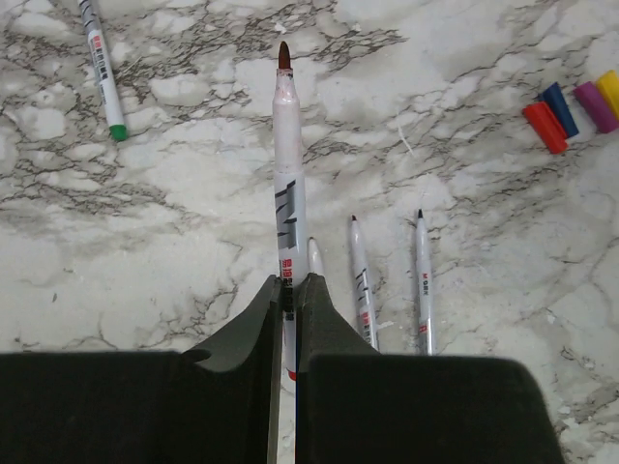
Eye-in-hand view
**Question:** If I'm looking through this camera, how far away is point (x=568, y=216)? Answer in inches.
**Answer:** Roughly 11.1in from the viewpoint.

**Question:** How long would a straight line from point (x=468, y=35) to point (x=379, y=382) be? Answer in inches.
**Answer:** Roughly 12.5in.

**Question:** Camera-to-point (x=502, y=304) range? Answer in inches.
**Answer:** The depth is 10.8in.

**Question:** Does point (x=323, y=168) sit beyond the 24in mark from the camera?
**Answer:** No.

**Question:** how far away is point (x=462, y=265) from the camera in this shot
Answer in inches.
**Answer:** The depth is 10.8in.

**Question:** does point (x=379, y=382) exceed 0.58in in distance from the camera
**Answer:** Yes.

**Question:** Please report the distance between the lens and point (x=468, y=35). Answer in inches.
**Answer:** 11.0in, roughly.

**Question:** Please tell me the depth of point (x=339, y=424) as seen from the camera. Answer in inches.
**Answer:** The camera is 1.2in from point (x=339, y=424).

